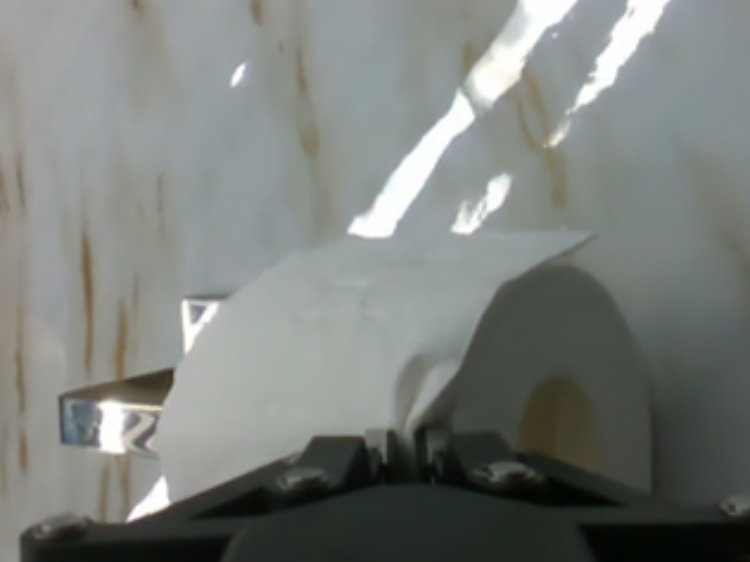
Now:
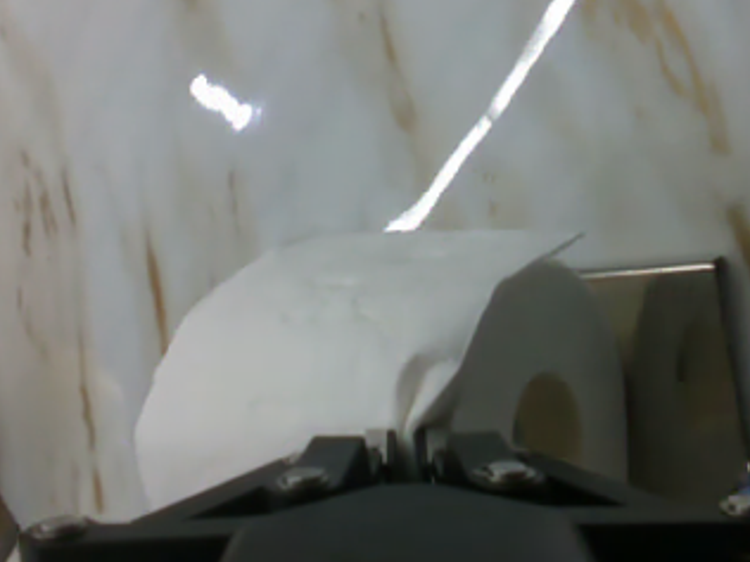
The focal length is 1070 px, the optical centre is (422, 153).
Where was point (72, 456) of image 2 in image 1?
[5, 417]
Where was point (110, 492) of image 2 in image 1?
[34, 453]
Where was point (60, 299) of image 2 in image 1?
[6, 273]
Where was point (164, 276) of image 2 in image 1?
[96, 262]
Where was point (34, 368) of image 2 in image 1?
out of view
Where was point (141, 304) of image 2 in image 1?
[74, 285]
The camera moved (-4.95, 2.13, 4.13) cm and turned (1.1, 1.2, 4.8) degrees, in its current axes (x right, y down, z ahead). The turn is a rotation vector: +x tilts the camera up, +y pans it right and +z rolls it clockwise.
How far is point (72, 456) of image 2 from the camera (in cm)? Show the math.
Same point in image 1: (5, 417)
Lens distortion: small
With the camera's turn undone = (5, 417) rotated by (-1.1, -1.2, -4.8) degrees = (2, 477)
Shift in x = 2 - 72 = -70 px
Pixels from centre = 2 - 422 = -420 px
Depth = (focal length · move right - pixels from centre · move ahead) / shift = (1070 · (-4.95) - (-420) · 4.13) / (-70) = (-5296.5 - (-1734.6)) / (-70) = -3561.9 / (-70) = 50.9 cm
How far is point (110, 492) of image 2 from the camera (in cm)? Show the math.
Same point in image 1: (34, 453)
Lens distortion: small
With the camera's turn undone = (34, 453) rotated by (-1.1, -1.2, -4.8) degrees = (34, 511)
Shift in x = 34 - 110 = -76 px
Pixels from centre = 34 - 422 = -388 px
Depth = (focal length · move right - pixels from centre · move ahead) / shift = (1070 · (-4.95) - (-388) · 4.13) / (-76) = (-5296.5 - (-1602.44)) / (-76) = -3694.06 / (-76) = 48.6 cm
